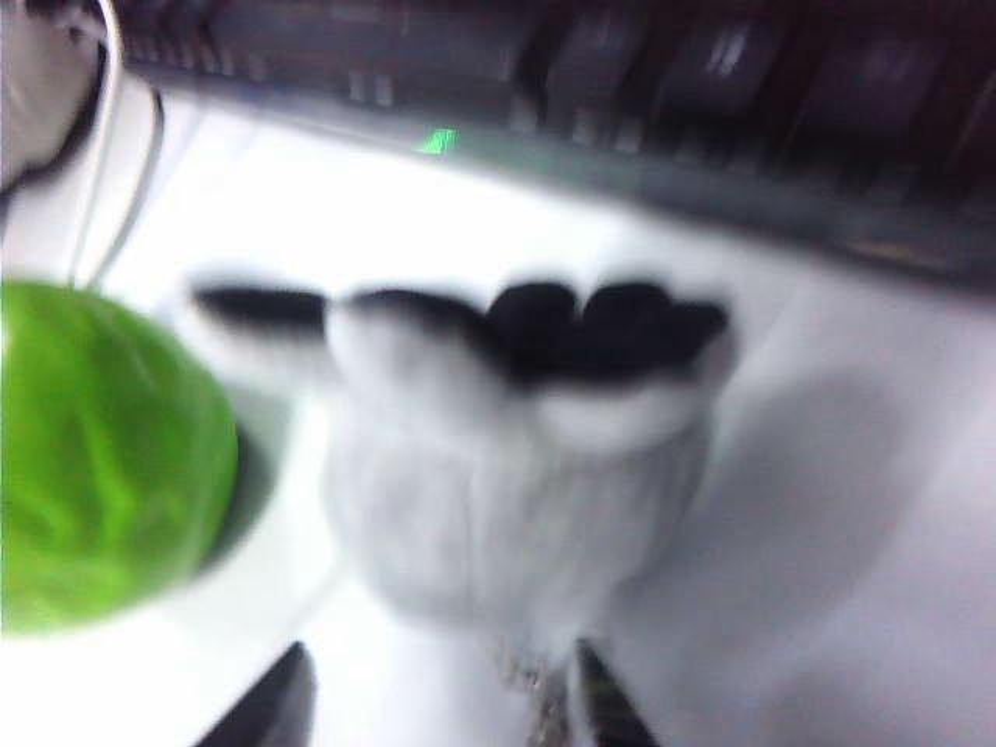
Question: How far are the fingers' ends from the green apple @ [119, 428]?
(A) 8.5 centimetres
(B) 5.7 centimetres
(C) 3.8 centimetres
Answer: A

